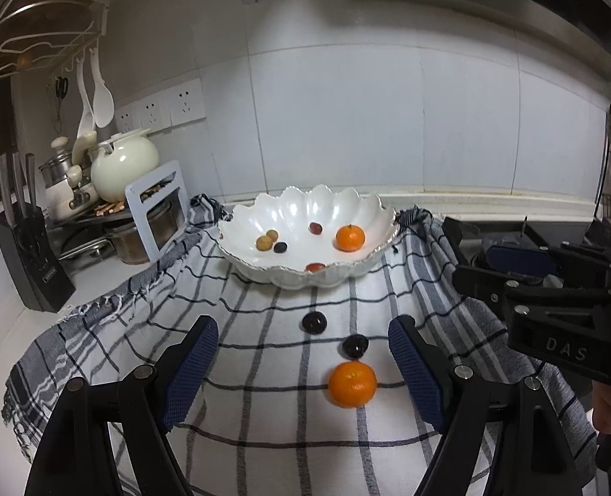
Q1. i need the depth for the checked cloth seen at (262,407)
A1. 9 inches

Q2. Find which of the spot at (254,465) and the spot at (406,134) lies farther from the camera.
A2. the spot at (406,134)

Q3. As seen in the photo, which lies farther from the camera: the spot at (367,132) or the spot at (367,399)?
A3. the spot at (367,132)

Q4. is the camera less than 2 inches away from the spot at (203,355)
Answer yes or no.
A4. no

